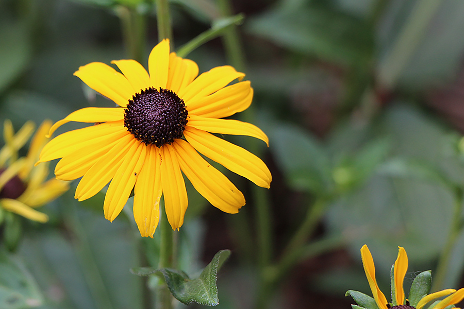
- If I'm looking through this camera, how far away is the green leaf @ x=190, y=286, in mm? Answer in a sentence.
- The camera is separated from the green leaf @ x=190, y=286 by 192 millimetres.
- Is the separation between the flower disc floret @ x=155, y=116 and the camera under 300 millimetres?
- Yes
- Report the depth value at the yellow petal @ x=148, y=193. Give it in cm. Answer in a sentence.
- The range from the camera to the yellow petal @ x=148, y=193 is 18 centimetres.
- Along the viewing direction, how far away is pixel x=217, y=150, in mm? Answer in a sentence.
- Pixel x=217, y=150 sits 188 millimetres from the camera.
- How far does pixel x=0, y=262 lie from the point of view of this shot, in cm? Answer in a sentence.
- In camera coordinates, pixel x=0, y=262 has a depth of 25 centimetres.
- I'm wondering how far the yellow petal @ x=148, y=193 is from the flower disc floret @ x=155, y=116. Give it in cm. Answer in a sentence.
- Between the flower disc floret @ x=155, y=116 and the yellow petal @ x=148, y=193, the distance is 2 centimetres.
